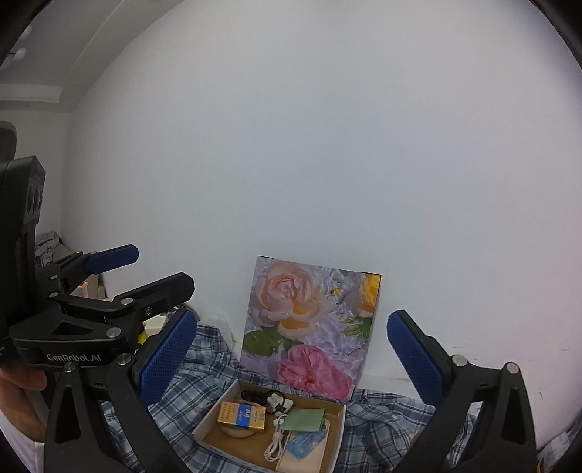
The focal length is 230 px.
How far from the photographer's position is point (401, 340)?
0.09 m

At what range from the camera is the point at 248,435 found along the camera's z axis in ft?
0.96

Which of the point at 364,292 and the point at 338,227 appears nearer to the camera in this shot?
the point at 364,292

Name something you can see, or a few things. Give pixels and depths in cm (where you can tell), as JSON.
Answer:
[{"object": "yellow-and-blue packet", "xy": [242, 416], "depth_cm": 31.6}, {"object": "open cardboard box", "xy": [209, 423], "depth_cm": 29.7}, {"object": "blue pouch", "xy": [304, 443]}, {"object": "white cable", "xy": [276, 443]}, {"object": "green card", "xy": [304, 419], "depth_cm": 31.9}]

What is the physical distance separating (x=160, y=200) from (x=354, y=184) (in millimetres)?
675

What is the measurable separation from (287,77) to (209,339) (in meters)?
0.76

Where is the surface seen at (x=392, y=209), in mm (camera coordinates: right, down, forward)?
(221, -60, 458)

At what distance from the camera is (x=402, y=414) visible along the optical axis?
0.31m

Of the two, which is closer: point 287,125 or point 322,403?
point 322,403

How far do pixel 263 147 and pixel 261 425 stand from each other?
627 millimetres

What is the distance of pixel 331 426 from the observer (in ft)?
1.07

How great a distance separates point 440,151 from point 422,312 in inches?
14.63

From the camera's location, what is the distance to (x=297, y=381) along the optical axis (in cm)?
44.9

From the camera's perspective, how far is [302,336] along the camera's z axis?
47.1cm

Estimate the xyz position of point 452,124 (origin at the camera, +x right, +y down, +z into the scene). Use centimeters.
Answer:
(37.5, -26.4, 38.1)

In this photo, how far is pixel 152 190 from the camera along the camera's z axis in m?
0.76

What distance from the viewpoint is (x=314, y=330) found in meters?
0.46

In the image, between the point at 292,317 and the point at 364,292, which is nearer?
the point at 364,292
